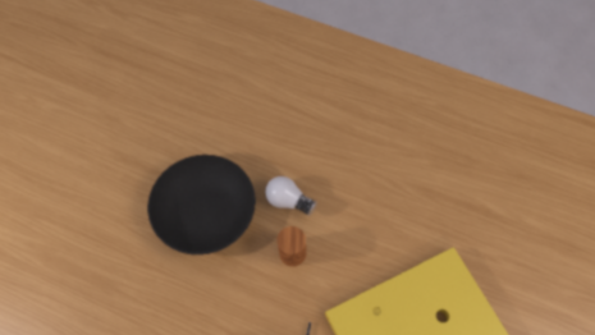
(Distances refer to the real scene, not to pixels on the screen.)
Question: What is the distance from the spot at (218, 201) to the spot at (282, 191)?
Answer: ~4.3 inches

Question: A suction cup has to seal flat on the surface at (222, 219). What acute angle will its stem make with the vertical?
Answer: ~1 deg

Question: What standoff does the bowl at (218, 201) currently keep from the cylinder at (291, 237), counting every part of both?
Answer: ~1.9 inches

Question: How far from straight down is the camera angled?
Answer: ~25 deg

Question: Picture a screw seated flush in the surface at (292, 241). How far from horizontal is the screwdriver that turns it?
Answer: ~90 deg

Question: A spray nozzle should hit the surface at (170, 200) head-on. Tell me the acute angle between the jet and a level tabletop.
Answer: ~55 deg

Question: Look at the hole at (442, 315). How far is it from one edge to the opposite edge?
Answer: ~0.8 inches

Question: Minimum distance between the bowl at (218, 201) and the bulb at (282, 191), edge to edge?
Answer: ~0.7 inches

